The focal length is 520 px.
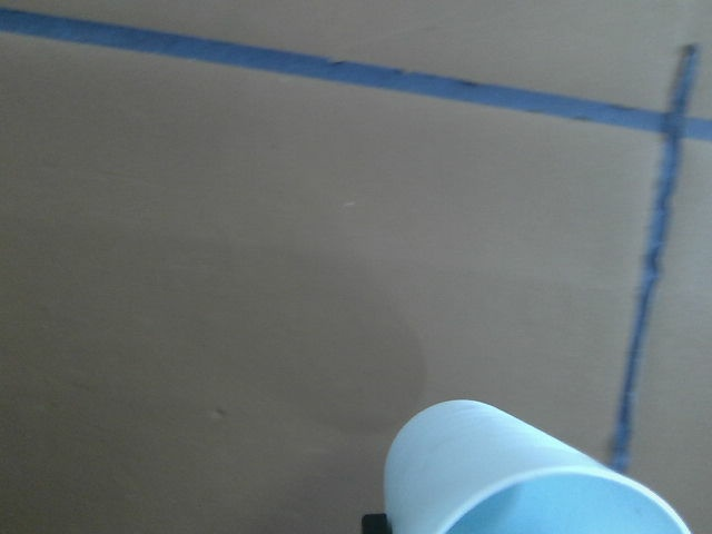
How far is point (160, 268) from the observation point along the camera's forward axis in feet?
0.760

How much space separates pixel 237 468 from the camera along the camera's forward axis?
24.0 cm

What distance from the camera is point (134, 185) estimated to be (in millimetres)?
229

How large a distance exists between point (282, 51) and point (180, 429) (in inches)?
6.97

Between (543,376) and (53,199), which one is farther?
(543,376)

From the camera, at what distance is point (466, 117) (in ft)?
0.788

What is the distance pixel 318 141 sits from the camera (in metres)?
0.235

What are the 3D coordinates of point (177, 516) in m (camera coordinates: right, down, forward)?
(-0.083, 0.114, 0.238)

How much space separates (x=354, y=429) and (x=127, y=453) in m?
0.104

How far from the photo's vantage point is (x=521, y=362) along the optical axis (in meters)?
0.249

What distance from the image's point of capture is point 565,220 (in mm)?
247

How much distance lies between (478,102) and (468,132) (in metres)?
0.015

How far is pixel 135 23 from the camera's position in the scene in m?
0.225

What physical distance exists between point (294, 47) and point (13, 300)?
16.7 centimetres

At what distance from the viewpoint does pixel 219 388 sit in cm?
23.7

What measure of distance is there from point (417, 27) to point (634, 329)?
17.8 centimetres

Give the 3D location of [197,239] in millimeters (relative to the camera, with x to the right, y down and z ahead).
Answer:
(-71, -14, 232)

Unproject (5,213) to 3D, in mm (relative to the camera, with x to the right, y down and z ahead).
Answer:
(-153, -25, 224)

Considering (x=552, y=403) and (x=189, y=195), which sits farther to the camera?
(x=552, y=403)

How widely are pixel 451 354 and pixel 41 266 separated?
0.619 ft
